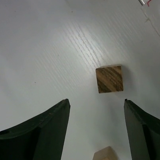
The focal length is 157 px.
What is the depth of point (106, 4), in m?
0.221
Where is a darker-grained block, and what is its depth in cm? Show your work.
Location: (109, 79)
Edge pixels: (108, 65), (110, 92)
Size in pixels = sqrt((110 - 108)^2 + (92 - 65)^2) = 27 px
Physical size ≈ 3.1 cm
Depth = focal length * physical size / size in pixels = 157 * 3.1 / 27 = 18.0 cm
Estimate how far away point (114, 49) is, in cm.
23.0
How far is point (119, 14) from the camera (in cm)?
22.1
